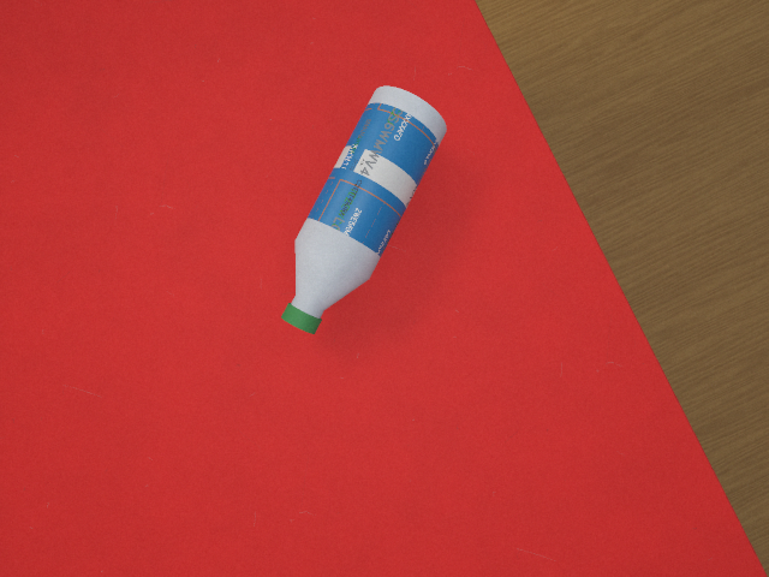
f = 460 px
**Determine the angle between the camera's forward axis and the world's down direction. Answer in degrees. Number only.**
3

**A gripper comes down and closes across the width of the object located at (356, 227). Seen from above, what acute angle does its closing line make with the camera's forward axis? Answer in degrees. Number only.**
63

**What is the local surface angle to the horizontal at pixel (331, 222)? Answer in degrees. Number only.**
16

